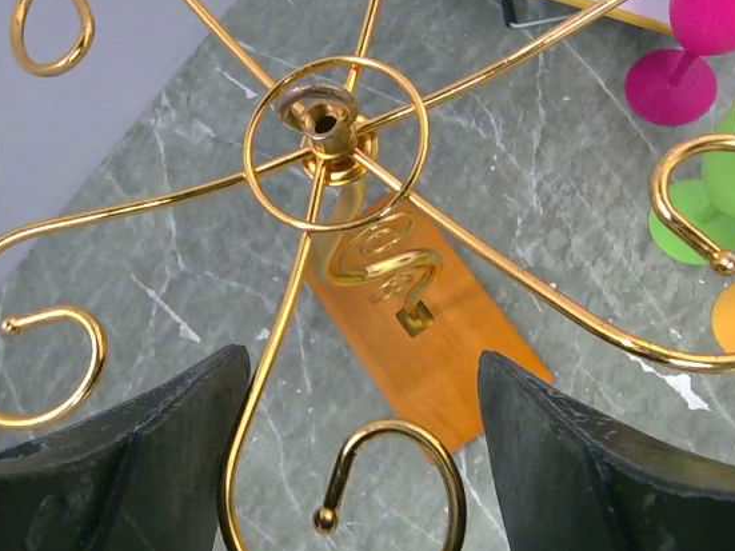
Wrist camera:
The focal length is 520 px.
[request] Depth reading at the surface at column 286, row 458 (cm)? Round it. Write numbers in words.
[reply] Forty-five centimetres.
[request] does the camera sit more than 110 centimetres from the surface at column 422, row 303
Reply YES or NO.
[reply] NO.
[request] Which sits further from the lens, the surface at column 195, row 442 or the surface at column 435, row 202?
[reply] The surface at column 435, row 202.
